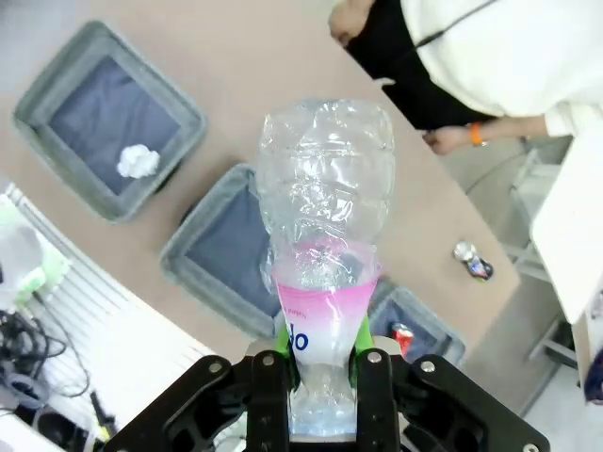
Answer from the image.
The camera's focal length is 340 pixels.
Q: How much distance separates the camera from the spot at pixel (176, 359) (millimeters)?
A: About 738 mm
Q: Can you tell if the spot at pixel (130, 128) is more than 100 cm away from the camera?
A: Nope
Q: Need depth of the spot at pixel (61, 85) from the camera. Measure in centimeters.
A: About 44.4 cm
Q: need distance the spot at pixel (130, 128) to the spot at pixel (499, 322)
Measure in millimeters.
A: About 2479 mm
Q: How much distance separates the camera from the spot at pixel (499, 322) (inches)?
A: About 83.4 in
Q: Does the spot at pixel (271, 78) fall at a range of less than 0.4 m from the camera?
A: Nope
